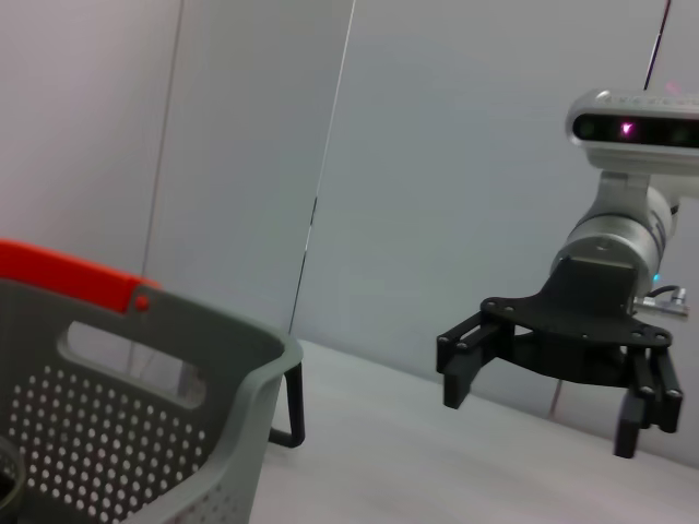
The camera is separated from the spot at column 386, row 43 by 0.900 meters.
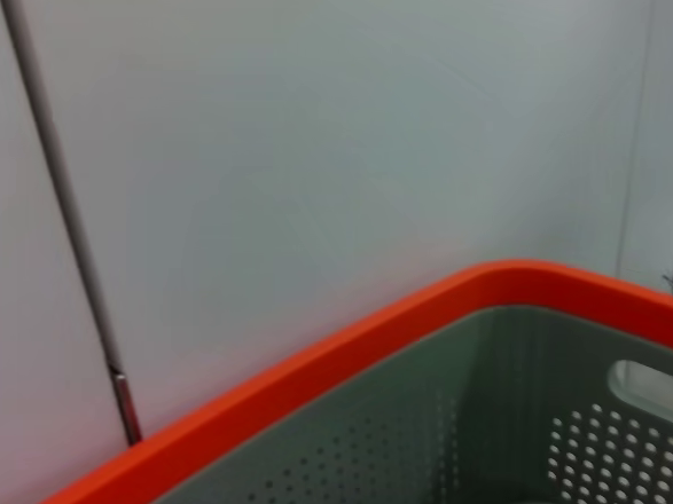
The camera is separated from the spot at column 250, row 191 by 0.290 meters.
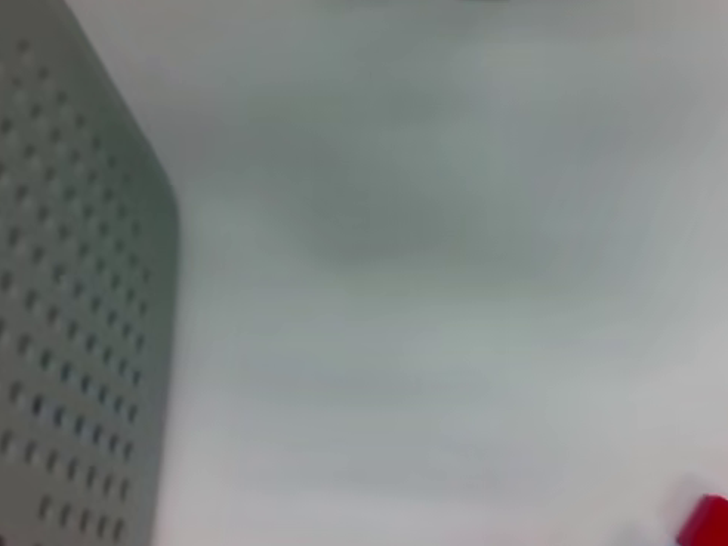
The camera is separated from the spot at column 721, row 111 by 0.296 meters.
